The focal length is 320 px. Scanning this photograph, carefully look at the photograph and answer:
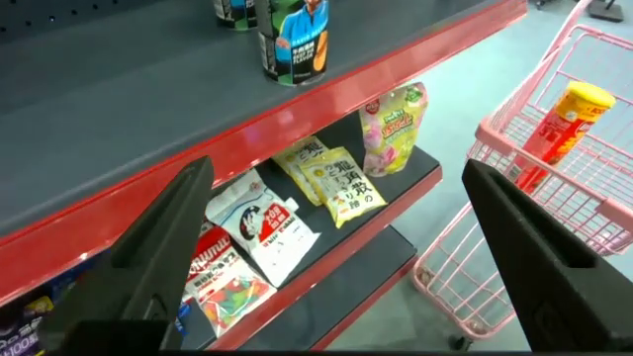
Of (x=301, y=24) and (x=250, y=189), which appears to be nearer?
(x=301, y=24)

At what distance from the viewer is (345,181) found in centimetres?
74.9

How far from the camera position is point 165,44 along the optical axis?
1.238ft

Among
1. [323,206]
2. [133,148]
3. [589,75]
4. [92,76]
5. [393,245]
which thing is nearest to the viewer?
[133,148]

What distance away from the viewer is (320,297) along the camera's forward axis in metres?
1.001

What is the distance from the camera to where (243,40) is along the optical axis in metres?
0.380

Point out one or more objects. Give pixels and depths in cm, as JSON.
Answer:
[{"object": "red can", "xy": [568, 118], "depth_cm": 53.9}]

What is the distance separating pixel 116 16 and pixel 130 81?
0.174 m

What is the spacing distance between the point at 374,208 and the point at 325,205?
10.9cm

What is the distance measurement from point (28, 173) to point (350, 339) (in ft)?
3.252

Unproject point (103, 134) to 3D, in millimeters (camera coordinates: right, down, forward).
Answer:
(-181, -44, 273)

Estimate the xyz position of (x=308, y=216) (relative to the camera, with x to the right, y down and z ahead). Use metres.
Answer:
(-0.018, 0.066, 0.717)

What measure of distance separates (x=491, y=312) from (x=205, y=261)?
948 mm

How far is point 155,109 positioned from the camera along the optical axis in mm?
294

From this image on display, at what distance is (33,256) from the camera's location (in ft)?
0.721

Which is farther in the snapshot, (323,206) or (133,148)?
(323,206)

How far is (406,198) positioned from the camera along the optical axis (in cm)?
77.7

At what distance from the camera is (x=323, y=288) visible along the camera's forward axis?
101.5 centimetres
